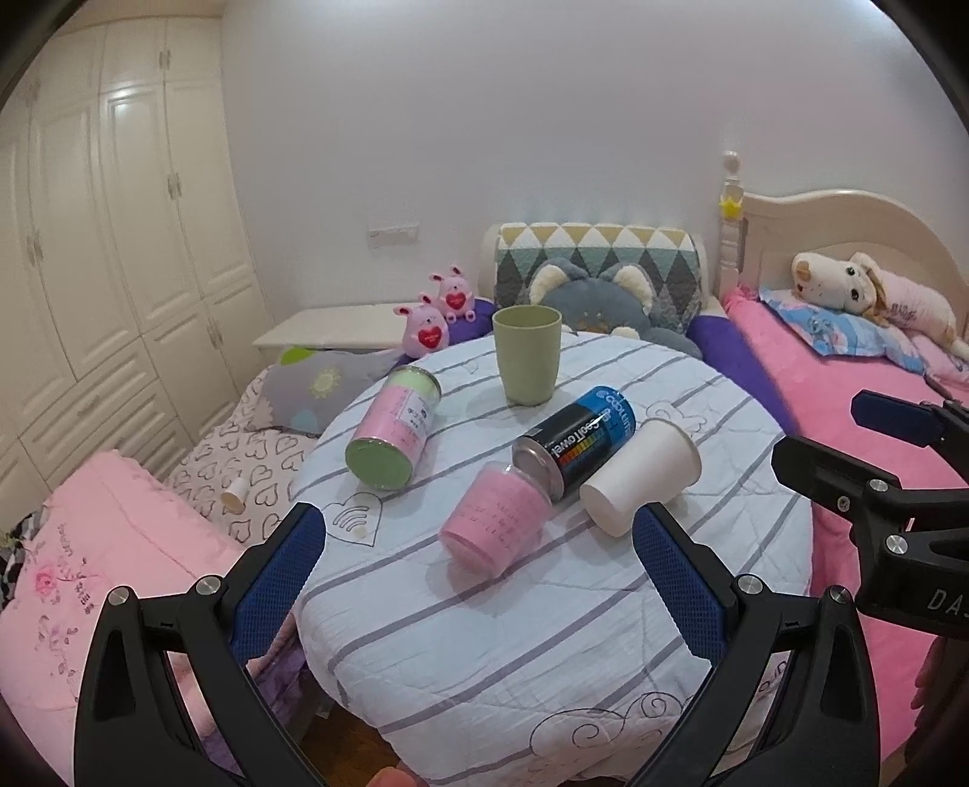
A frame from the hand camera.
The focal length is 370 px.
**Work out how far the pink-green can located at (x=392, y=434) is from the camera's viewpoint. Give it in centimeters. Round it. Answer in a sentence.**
The z-distance from the camera to the pink-green can located at (x=392, y=434) is 33 cm.

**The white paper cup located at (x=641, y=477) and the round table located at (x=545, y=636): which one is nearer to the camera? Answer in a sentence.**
Comparing the white paper cup located at (x=641, y=477) with the round table located at (x=545, y=636), the nearer to the camera is the round table.

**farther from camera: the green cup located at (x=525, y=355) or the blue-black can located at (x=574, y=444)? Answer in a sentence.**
Between the green cup located at (x=525, y=355) and the blue-black can located at (x=574, y=444), the more distant from the lens is the green cup.

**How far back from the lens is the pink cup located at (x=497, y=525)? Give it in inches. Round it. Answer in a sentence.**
From where the picture was taken, the pink cup located at (x=497, y=525) is about 10 in away.

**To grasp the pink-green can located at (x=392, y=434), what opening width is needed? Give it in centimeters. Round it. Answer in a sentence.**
The width across the pink-green can located at (x=392, y=434) works out to 6 cm.

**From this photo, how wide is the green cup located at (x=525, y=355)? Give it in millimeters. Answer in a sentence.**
Width-wise, the green cup located at (x=525, y=355) comes in at 72 mm.

